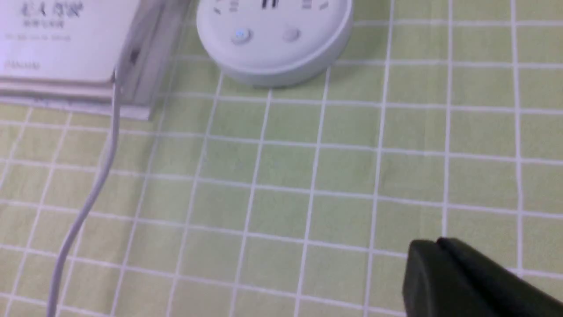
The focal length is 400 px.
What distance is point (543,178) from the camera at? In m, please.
0.281 m
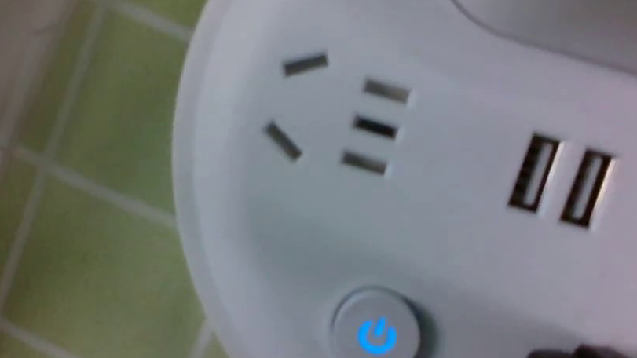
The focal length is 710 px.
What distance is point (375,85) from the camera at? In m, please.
0.118 m
